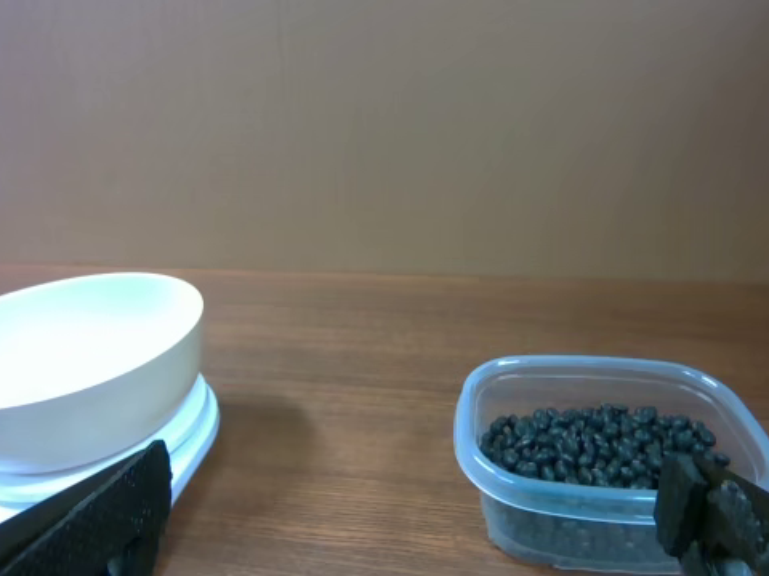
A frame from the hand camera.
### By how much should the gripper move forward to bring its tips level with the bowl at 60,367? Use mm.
246 mm

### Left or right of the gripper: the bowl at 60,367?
left

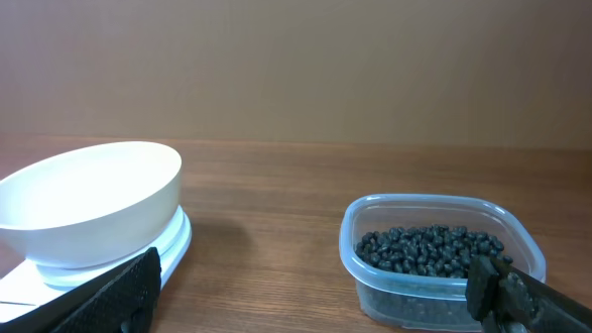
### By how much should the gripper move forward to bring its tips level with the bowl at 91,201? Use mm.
246 mm

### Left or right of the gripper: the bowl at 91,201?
left

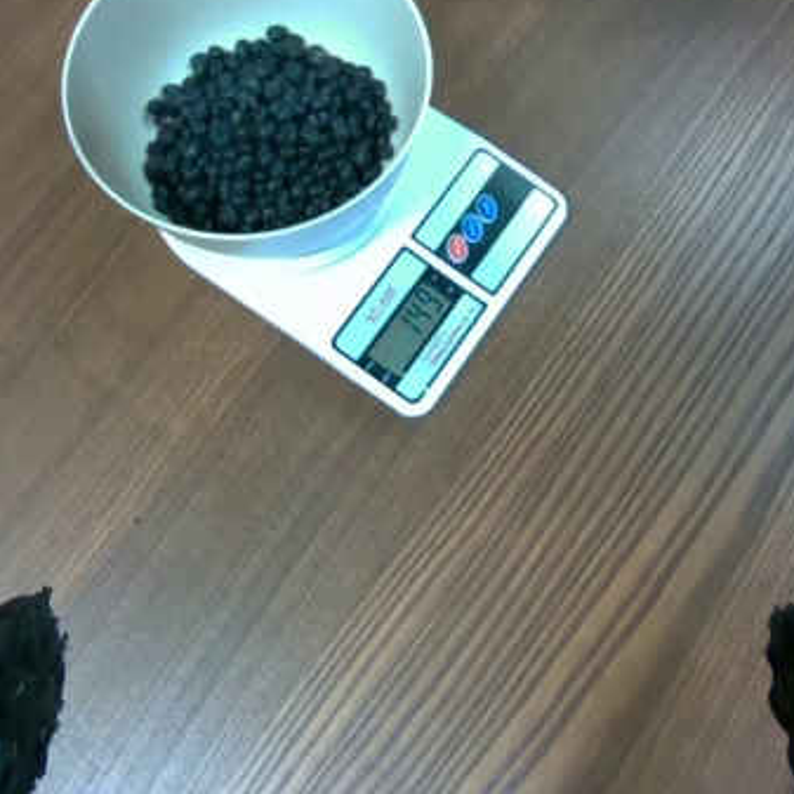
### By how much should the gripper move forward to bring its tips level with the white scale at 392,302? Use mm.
308 mm

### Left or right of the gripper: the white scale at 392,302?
left

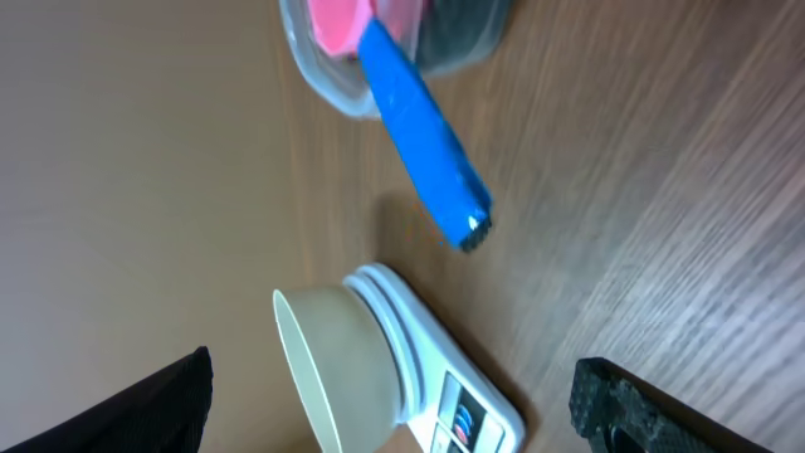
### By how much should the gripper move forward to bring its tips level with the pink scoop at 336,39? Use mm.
106 mm

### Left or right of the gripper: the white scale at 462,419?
right

